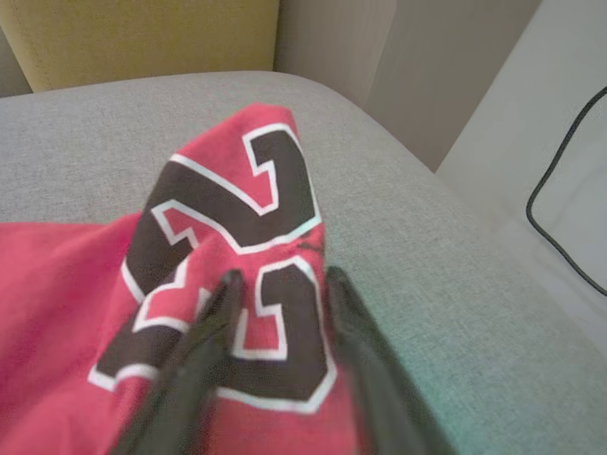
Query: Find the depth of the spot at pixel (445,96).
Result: 446 millimeters
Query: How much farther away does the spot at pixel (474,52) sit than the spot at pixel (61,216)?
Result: 264 millimeters
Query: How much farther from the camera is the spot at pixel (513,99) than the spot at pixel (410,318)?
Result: 346 millimeters
